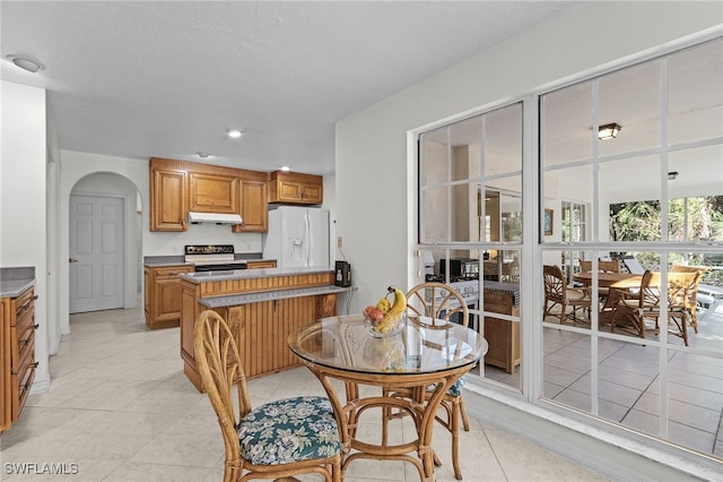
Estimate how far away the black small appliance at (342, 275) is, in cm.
347.5
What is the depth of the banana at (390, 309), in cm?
182.1
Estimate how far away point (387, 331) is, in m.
1.81
